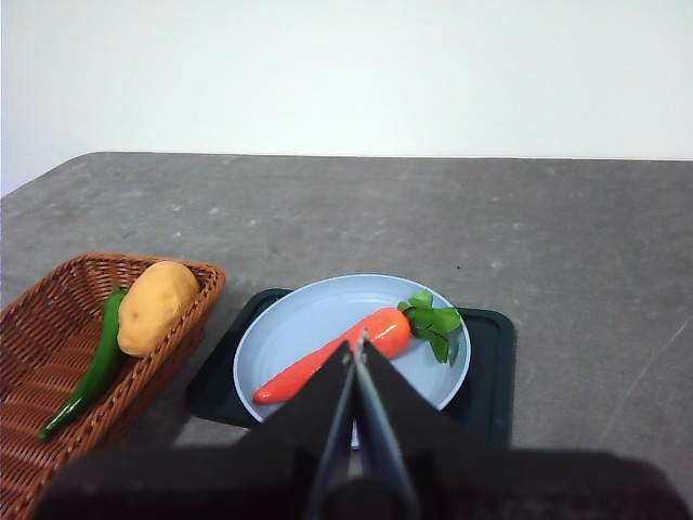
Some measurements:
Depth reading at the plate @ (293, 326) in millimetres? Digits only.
465
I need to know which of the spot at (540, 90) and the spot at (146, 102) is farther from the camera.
spot at (146, 102)
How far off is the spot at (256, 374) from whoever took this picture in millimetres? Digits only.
416
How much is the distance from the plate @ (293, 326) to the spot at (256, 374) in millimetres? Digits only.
65
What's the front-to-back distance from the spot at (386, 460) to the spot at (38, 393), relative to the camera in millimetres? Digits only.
351
